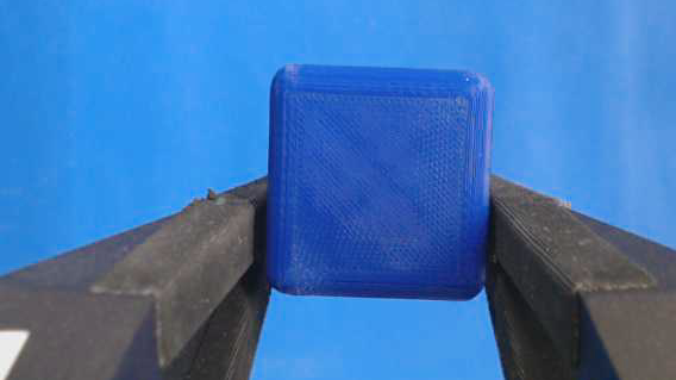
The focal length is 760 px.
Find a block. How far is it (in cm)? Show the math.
Pixel: (379, 168)
Edge pixels: (374, 295), (383, 68)
Size in pixels = √((383 − 374)² + (295 − 68)²) = 227 px
Actual size ≈ 4.0 cm
Distance = focal length × actual size ÷ size in pixels = 760 × 4.0 ÷ 227 = 13.4 cm
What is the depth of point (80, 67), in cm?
38.7
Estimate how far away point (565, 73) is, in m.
0.391
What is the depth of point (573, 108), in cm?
39.1
